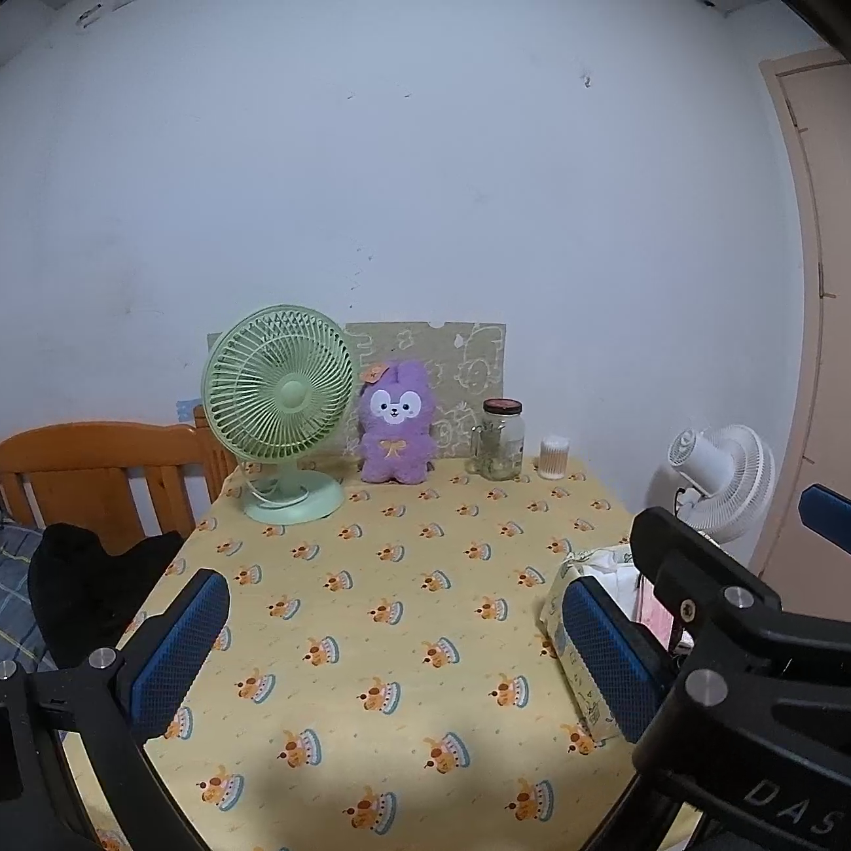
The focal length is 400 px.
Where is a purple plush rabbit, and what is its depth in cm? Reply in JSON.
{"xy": [393, 429], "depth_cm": 70.8}
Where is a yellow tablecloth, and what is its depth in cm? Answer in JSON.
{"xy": [389, 590], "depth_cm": 46.2}
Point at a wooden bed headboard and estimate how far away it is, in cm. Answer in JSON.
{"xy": [88, 472], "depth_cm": 78.2}
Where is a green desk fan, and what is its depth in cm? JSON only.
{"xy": [281, 410], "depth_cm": 49.9}
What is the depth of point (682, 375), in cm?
79.3
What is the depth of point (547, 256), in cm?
69.9
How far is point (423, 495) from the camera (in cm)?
68.6
